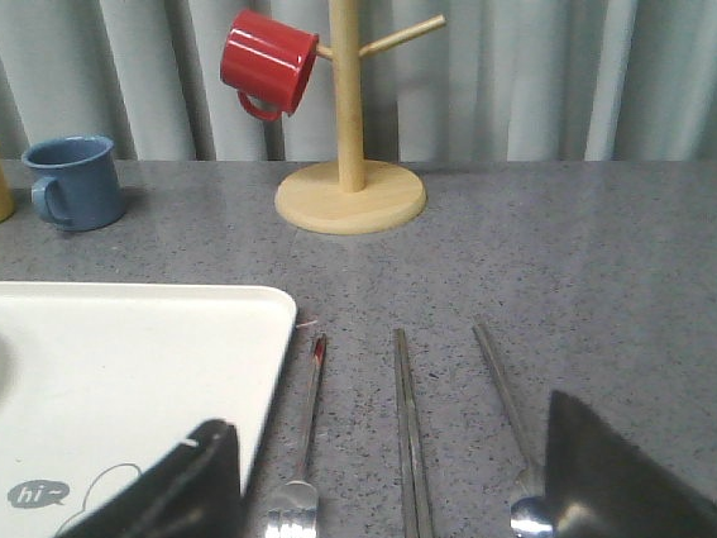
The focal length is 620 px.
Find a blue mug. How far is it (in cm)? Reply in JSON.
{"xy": [75, 193], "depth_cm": 55.1}
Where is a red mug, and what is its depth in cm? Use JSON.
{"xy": [268, 57], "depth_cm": 52.2}
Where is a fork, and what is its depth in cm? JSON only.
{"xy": [291, 534], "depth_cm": 30.5}
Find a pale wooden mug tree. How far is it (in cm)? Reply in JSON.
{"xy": [355, 195], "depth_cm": 60.2}
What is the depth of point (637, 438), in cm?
35.9
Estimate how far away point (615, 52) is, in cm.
63.1
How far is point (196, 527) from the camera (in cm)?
9.2
